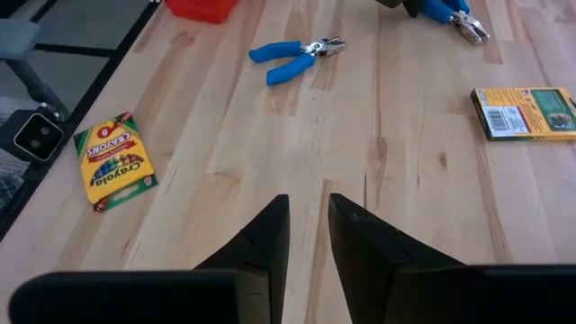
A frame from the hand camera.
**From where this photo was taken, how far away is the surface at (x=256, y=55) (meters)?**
Around 0.411 meters.

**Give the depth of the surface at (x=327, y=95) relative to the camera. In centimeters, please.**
It's about 38.4 centimeters away.

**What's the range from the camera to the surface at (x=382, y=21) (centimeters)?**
It's about 45.7 centimeters away.

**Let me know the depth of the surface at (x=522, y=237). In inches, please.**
Around 11.0 inches.

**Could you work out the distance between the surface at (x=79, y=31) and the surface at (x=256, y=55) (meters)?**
It's about 2.099 meters.

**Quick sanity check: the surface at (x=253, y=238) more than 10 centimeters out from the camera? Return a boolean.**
false

